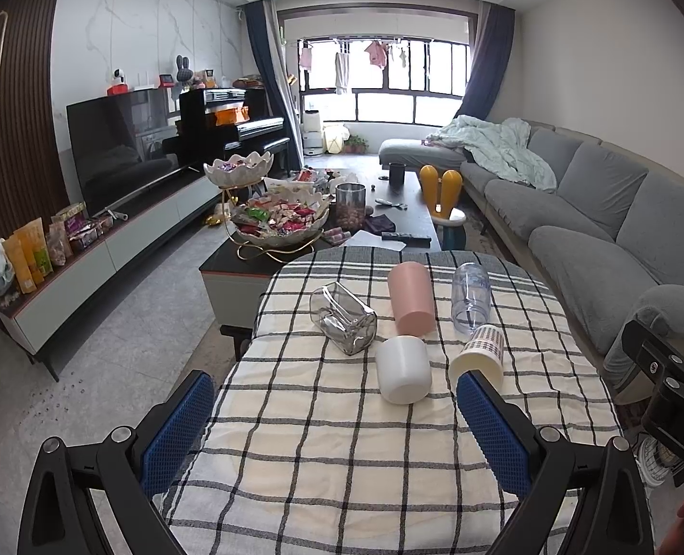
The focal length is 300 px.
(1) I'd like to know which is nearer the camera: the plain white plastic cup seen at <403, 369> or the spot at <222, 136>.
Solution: the plain white plastic cup seen at <403, 369>
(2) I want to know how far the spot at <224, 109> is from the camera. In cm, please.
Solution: 209 cm
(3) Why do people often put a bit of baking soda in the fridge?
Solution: It helps absorb unpleasant smells.
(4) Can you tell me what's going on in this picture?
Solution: A gripper with blue pads reaches over a checked cloth holding several cups and containers, in a living room with a sofa, a TV and a big window.
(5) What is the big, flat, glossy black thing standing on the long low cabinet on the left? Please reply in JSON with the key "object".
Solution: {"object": "television"}
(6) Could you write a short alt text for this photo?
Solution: A robot gripper faces a group of cups on a checked cloth in a bright living room.
